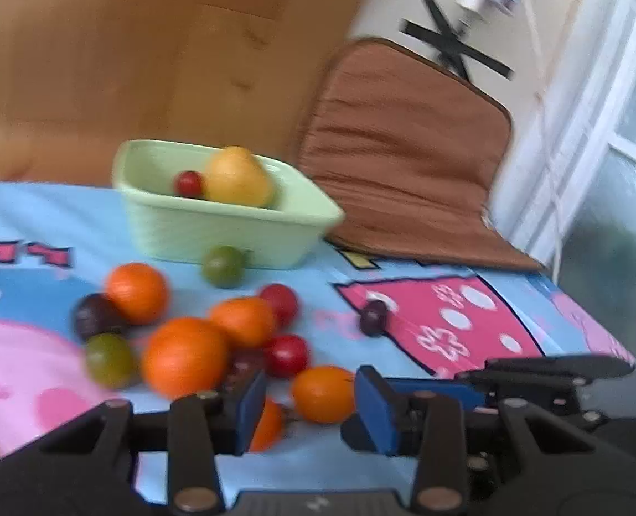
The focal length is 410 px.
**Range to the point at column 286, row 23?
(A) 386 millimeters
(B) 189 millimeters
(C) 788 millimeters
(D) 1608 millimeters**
A

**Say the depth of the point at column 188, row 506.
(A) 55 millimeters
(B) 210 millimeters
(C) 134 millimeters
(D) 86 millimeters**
A

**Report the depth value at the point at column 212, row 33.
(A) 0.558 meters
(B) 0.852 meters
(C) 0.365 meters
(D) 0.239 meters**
C

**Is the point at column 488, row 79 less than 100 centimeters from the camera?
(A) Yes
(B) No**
A

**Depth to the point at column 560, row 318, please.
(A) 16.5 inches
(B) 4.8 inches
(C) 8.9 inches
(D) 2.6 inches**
A

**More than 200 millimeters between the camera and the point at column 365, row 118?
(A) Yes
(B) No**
A

